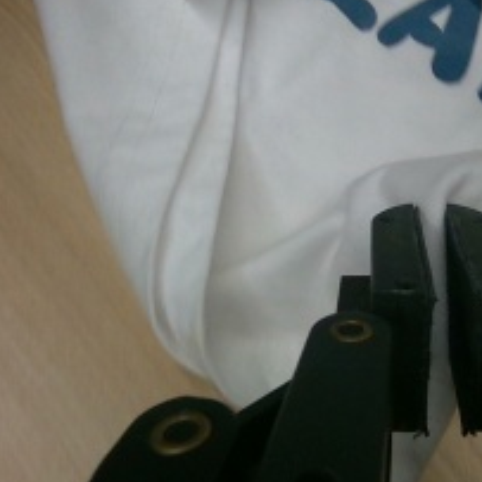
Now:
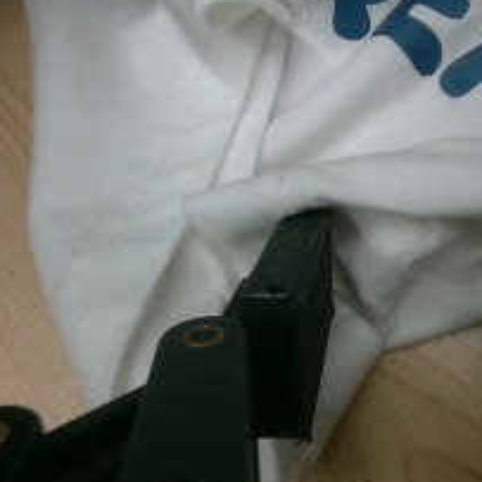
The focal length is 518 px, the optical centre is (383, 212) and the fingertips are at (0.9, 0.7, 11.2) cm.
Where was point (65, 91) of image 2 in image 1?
[69, 23]
